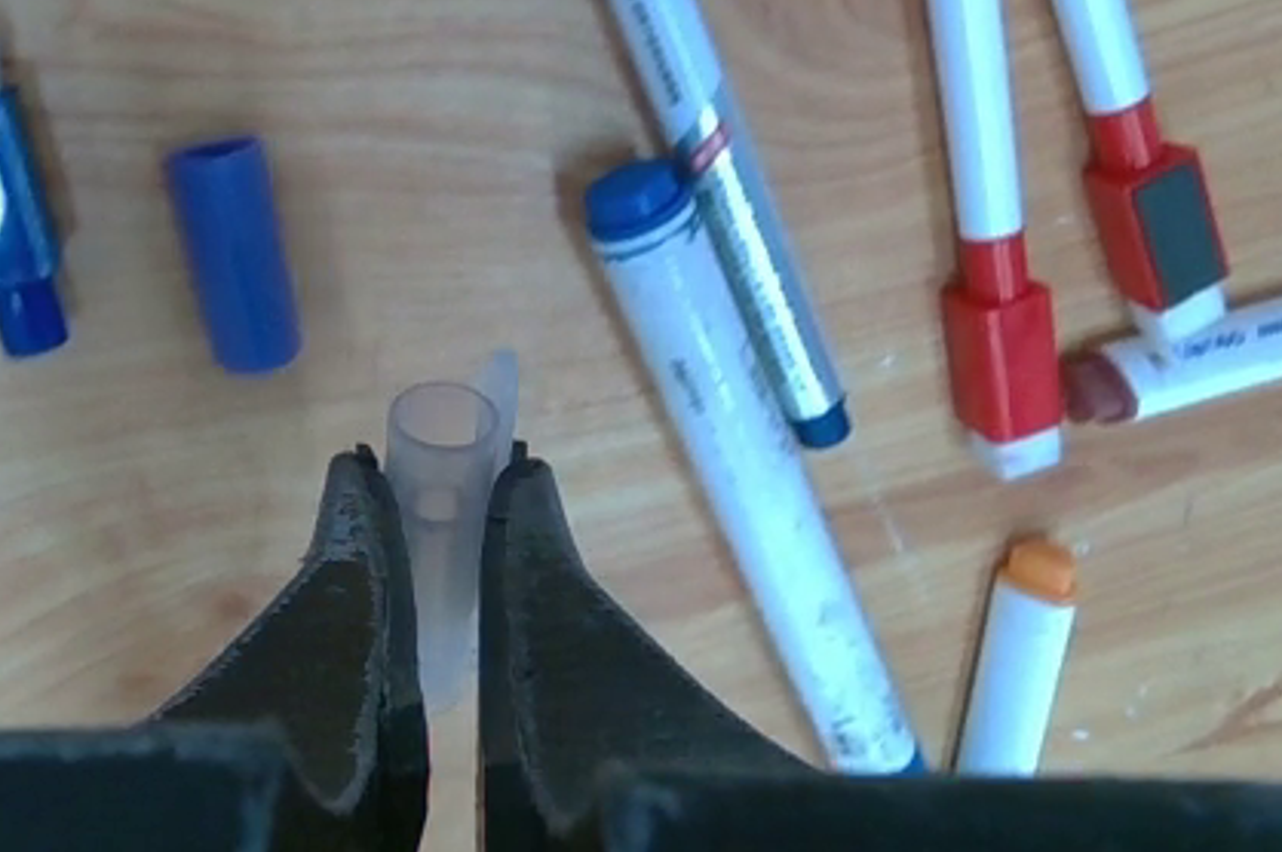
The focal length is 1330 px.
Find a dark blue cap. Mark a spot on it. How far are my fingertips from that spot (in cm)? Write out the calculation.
Where the fingertips would meet: at (456, 486), depth ≈ 14.9 cm
Dark blue cap: at (639, 197), depth ≈ 17.7 cm
Ahead = object depth − fingertip depth = 17.7 − 14.9 = 2.8 cm
Right of the fingertips ≈ 2.4 cm
Down from the fingertips ≈ -3.5 cm
Total distance = √(ahead² + right² + down²) = √(2.8² + 2.4² + (-3.5)²) = 5.1 cm
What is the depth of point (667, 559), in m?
0.213
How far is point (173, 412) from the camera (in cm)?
18.8
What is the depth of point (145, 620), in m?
0.197
